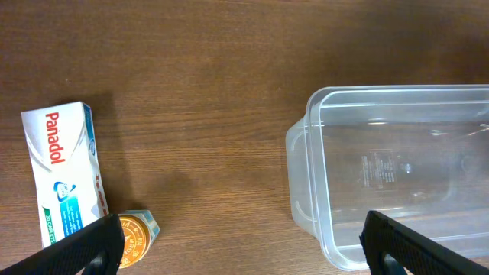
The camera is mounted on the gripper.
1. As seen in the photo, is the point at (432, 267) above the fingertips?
No.
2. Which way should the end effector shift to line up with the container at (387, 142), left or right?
Right.
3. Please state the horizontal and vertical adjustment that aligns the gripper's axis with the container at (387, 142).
Right by 0.172 meters, then down by 0.064 meters.
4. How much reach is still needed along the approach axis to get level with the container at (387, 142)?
Around 0.196 meters.
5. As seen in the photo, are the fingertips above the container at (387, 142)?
No.
